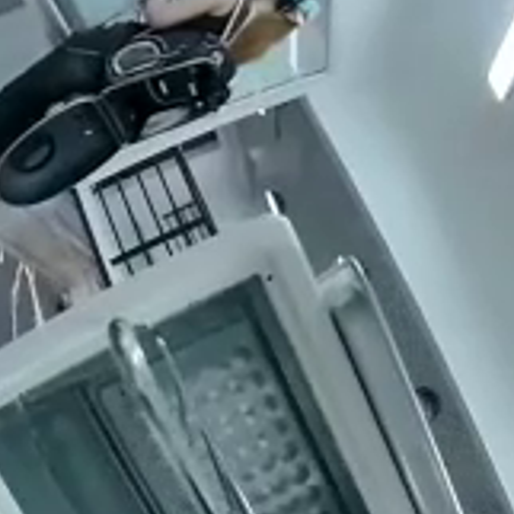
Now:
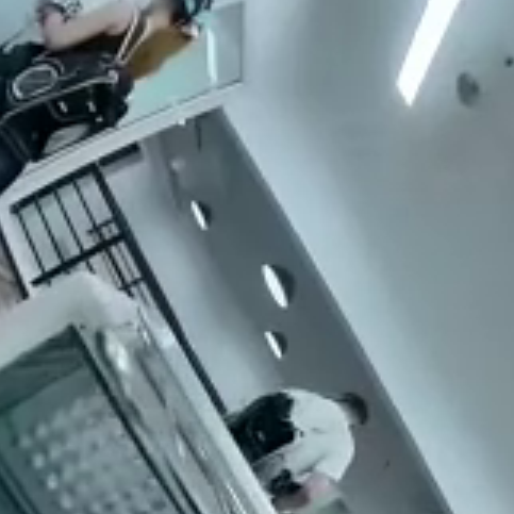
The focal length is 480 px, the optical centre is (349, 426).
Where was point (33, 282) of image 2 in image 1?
[112, 260]
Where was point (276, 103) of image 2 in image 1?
[361, 95]
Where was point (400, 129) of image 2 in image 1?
[490, 124]
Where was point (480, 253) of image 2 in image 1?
out of view
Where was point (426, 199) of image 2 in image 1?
[510, 197]
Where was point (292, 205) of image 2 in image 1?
[373, 197]
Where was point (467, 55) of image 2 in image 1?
out of view
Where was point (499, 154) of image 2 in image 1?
out of view
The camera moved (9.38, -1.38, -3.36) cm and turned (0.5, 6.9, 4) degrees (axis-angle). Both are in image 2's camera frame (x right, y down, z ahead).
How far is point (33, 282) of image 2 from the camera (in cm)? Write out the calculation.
Same point in image 1: (112, 260)
Lens distortion: too large to triangulate
Depth by eye ≈ 318.2 cm
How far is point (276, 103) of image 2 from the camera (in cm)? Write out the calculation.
Same point in image 1: (361, 95)
Lens distortion: too large to triangulate
Depth by eye ≈ 375.6 cm
